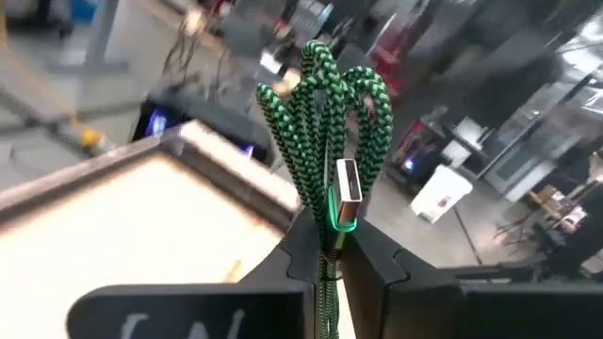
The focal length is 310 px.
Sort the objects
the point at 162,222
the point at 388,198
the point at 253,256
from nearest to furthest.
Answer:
1. the point at 162,222
2. the point at 253,256
3. the point at 388,198

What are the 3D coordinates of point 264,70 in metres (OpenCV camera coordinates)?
(-0.247, -0.635, 1.893)

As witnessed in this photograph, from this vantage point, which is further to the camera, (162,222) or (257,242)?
(257,242)

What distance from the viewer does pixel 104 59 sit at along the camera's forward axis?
2601 mm

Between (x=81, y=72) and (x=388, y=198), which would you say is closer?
(x=81, y=72)

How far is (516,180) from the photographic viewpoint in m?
4.212

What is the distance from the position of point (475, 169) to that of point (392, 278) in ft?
15.645

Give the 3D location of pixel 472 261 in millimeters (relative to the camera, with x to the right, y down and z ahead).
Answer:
(1890, 999, 3399)

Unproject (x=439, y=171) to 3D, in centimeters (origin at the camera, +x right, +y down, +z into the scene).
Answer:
(154.0, -0.6, 346.0)

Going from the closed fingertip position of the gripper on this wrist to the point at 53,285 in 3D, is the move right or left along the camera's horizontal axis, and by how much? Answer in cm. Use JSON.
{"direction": "left", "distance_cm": 29.3}

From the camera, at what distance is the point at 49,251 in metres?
0.365

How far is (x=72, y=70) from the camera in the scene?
227.0 centimetres

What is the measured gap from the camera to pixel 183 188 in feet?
1.900

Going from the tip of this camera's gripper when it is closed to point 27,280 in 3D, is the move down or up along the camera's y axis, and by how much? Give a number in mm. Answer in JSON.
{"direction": "down", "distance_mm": 99}

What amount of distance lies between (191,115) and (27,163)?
3.104 feet

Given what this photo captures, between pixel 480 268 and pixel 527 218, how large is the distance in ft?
14.947

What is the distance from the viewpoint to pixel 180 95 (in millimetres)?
1257

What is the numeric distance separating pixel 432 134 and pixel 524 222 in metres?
1.874

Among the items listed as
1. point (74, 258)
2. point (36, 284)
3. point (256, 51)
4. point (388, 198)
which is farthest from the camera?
point (388, 198)

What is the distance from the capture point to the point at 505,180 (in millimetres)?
4259

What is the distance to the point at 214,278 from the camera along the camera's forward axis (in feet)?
1.507

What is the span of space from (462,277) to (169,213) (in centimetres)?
54.6

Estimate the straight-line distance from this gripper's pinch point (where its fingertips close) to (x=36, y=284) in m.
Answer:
0.392

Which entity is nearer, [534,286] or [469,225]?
[534,286]

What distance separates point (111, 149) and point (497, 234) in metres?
4.647

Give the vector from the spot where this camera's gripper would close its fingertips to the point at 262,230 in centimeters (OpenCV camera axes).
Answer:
(-9.3, 9.6, 49.8)

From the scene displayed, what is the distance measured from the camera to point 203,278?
45.0 centimetres
